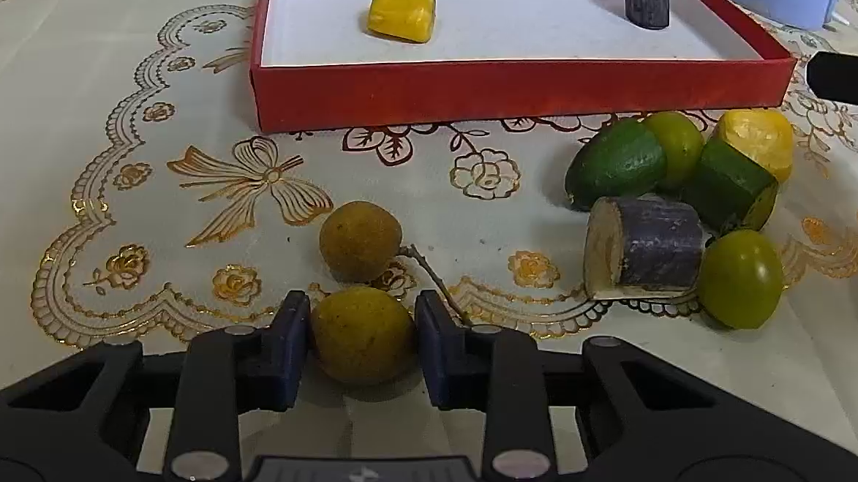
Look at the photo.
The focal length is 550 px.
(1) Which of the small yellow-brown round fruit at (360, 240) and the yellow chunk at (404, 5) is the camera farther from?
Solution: the yellow chunk
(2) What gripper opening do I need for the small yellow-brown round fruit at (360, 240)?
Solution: approx. 2.5 cm
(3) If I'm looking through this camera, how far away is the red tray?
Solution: approx. 32.3 cm
